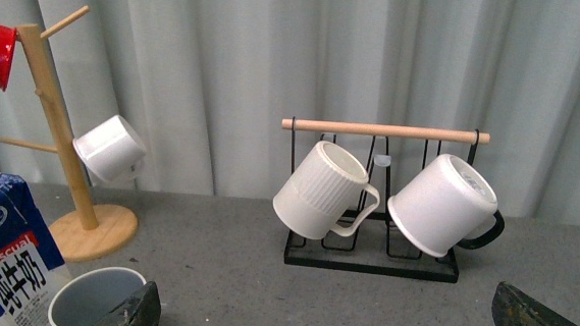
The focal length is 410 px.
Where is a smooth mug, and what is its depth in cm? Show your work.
Pixel: (449, 201)
Edge pixels: (413, 244), (485, 180)
Size in pixels = √((485 - 413)² + (244 - 180)²) = 96 px
Actual size ≈ 10.9 cm
Depth = focal length · actual size / size in pixels = 410 · 10.9 / 96 = 46.6 cm
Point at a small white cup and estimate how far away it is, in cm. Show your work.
Pixel: (111, 150)
Edge pixels: (88, 168), (139, 138)
Size in pixels = √((139 - 88)² + (168 - 138)²) = 59 px
Actual size ≈ 7.5 cm
Depth = focal length · actual size / size in pixels = 410 · 7.5 / 59 = 52.1 cm
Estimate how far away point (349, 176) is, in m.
0.45
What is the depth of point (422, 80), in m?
0.60
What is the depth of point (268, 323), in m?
0.46
